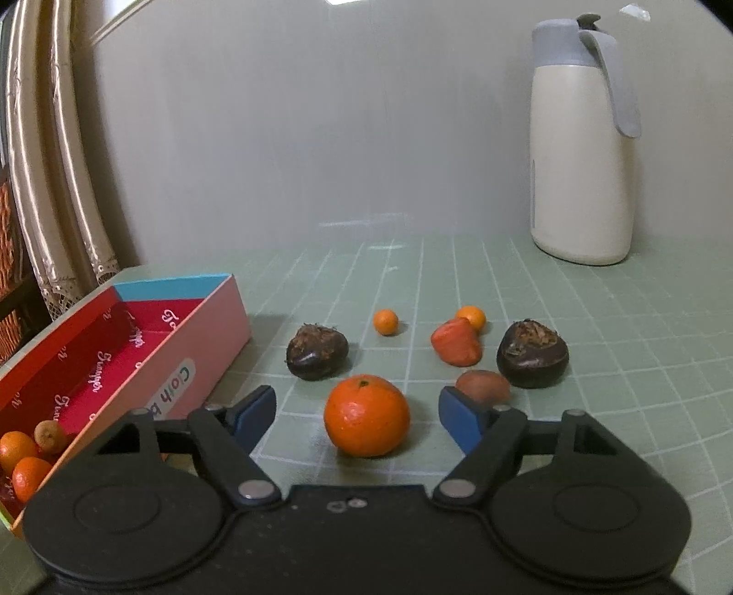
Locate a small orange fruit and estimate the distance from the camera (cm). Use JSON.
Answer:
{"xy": [472, 316], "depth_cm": 22.5}

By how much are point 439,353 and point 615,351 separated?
129 mm

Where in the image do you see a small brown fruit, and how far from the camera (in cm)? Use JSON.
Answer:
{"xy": [484, 386], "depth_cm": 15.3}

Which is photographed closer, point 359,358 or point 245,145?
point 359,358

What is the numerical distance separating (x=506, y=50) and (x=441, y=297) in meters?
0.338

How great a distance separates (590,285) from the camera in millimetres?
265

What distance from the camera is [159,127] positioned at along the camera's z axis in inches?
18.06

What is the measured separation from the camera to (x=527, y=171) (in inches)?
15.06

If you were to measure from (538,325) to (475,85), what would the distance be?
337mm

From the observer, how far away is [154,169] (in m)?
0.503

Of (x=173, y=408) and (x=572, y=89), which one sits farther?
(x=572, y=89)

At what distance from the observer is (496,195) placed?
0.410 m

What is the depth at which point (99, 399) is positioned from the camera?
0.213 m

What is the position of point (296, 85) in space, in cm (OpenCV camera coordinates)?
(-8.8, -31.3, 39.2)

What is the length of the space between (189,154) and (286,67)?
0.221 meters

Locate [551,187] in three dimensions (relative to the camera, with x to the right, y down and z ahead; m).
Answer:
(0.194, -0.126, 0.290)

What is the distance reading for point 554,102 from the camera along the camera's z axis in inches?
9.57

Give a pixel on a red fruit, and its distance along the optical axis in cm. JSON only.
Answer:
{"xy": [455, 343], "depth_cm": 20.7}

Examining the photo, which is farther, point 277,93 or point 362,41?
point 277,93

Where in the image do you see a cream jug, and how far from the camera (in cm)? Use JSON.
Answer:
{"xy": [581, 151], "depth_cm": 24.5}

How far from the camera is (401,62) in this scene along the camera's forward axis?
350 mm

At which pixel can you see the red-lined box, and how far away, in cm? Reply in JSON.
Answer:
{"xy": [193, 330], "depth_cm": 19.8}
